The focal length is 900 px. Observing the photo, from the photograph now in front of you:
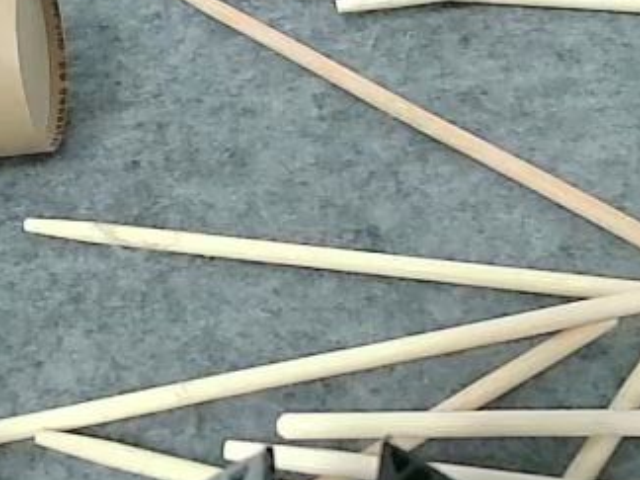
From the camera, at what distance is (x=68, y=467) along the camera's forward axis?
19.8 centimetres

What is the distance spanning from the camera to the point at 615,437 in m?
0.184

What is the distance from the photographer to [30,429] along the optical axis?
0.201m

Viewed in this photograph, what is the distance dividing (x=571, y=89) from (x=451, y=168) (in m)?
0.042

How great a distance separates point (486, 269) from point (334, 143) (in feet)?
0.184

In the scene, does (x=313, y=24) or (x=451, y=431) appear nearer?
(x=451, y=431)

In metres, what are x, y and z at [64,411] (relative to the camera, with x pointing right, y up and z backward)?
(-0.057, -0.039, -0.201)

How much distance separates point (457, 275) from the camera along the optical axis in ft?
0.695

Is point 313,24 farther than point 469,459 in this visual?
Yes

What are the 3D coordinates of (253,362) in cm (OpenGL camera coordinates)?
(-1.6, -2.9, -20.9)

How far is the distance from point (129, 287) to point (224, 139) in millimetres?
49

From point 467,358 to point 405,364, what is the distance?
0.55 inches

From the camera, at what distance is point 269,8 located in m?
0.262

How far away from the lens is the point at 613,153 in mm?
232

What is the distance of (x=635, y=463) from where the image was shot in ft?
0.603

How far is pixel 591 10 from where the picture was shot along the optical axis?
258mm

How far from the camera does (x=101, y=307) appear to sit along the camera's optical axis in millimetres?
219

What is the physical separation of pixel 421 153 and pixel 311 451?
3.47 inches

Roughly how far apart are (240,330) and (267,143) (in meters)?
0.055

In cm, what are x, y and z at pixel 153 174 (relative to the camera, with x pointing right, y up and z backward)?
(-4.4, 1.7, -23.8)
